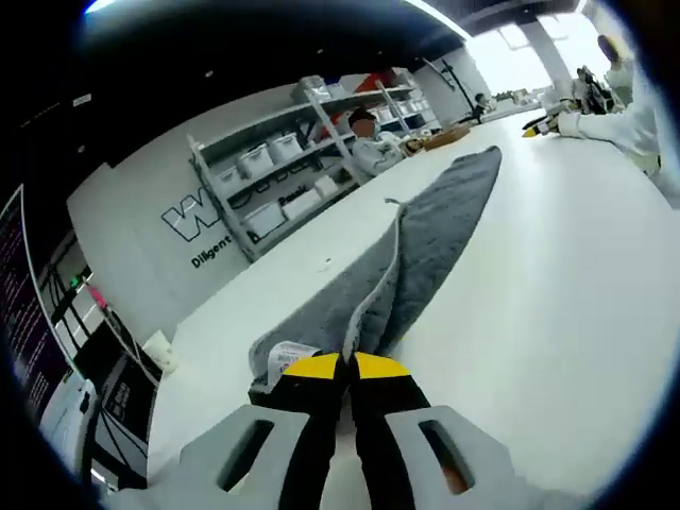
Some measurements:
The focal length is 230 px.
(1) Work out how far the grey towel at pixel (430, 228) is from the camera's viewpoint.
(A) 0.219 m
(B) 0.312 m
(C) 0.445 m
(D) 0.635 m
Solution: B
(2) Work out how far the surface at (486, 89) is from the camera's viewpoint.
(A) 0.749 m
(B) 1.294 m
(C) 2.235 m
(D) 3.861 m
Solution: D
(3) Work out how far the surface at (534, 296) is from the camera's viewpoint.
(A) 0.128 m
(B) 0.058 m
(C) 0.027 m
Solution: A
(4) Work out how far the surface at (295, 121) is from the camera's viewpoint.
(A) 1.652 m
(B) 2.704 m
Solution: B
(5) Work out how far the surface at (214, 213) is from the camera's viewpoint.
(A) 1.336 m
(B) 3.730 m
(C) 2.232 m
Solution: C
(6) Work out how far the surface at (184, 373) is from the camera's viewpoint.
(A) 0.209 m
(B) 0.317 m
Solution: B
